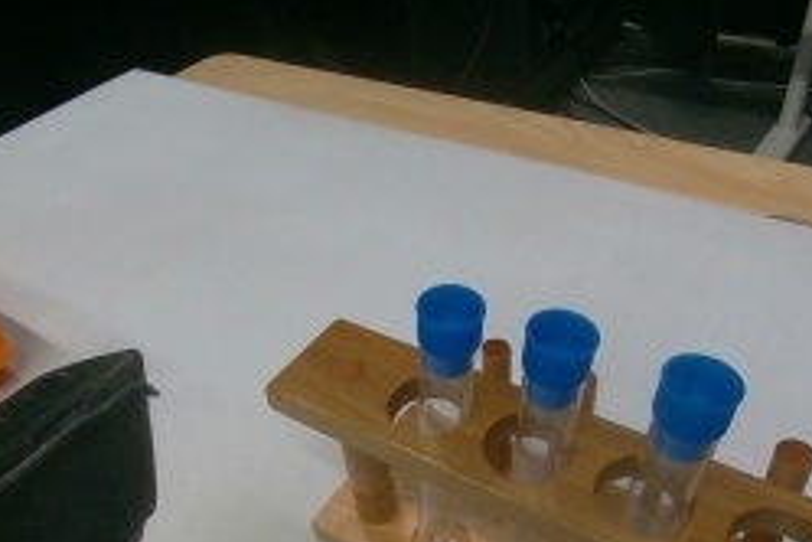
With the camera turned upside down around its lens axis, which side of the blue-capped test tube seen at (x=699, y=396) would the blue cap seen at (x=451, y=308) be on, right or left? right
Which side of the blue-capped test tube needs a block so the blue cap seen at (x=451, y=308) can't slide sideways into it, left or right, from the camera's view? left
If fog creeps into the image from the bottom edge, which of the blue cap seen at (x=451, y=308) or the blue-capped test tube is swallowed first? the blue-capped test tube
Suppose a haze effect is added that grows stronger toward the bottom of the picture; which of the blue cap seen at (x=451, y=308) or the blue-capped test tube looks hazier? the blue-capped test tube
